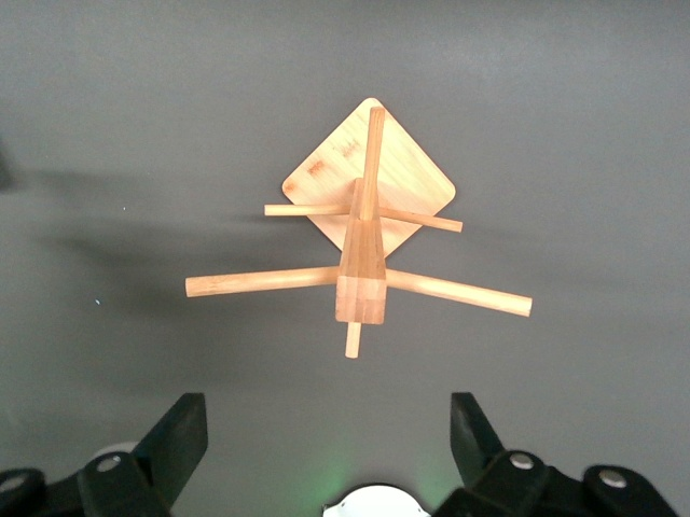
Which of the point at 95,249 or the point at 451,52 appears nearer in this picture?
the point at 451,52

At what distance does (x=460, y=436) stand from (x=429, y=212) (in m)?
0.409

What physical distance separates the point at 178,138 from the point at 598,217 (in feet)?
1.778

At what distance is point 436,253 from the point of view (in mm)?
551

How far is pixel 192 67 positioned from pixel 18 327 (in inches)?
18.40

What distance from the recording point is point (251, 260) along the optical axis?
1.860 feet

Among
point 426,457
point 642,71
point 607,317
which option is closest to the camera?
point 642,71

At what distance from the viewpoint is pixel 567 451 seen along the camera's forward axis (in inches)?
25.03

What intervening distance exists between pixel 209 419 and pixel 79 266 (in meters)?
0.298

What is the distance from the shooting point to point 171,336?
0.609m

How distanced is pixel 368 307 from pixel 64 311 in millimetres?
583

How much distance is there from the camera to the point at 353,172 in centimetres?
51.2

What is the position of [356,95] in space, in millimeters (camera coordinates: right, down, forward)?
(10, -197, 497)

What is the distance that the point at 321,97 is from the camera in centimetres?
50.0

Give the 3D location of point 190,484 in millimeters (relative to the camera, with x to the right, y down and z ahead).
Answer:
(-264, 375, 692)

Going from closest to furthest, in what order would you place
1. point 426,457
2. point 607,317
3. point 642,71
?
point 642,71 → point 607,317 → point 426,457

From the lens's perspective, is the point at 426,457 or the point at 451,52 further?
the point at 426,457

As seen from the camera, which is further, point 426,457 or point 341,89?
point 426,457

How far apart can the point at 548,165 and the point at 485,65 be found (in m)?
0.143

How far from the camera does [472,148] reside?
0.508 meters

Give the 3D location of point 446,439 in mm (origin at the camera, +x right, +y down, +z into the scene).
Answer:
(152, 278, 640)

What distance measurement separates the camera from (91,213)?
55.9cm

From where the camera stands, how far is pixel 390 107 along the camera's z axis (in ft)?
1.637
